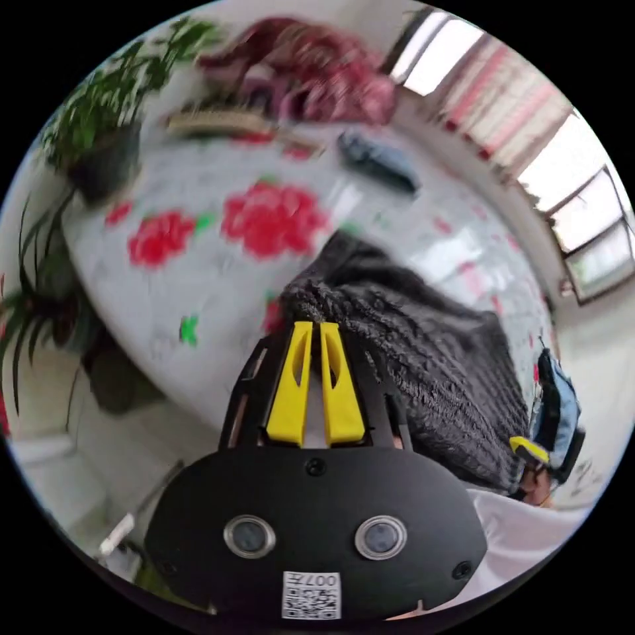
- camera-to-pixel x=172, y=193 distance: 21.2cm
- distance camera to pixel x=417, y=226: 35.2cm
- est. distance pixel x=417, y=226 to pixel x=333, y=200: 20.4cm
